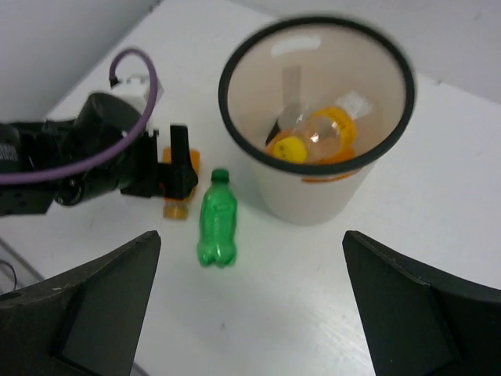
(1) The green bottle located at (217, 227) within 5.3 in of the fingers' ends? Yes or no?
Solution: no
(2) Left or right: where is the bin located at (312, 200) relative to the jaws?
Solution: right
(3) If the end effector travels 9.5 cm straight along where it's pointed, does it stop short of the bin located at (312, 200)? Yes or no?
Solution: yes
